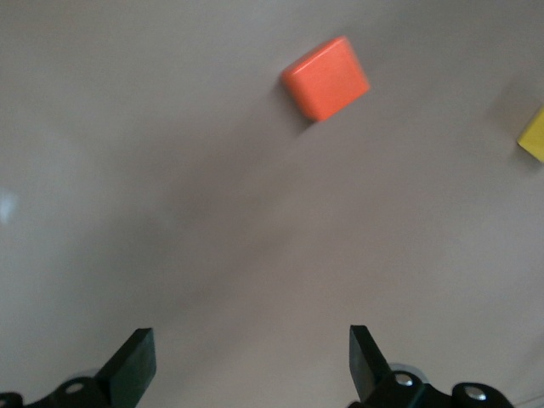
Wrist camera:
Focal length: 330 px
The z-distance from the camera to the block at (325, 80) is 27.3 cm.
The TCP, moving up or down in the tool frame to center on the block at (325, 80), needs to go 15.8 cm up.
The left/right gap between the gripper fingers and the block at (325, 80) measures 5.3 cm right.
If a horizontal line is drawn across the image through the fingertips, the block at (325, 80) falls above it.
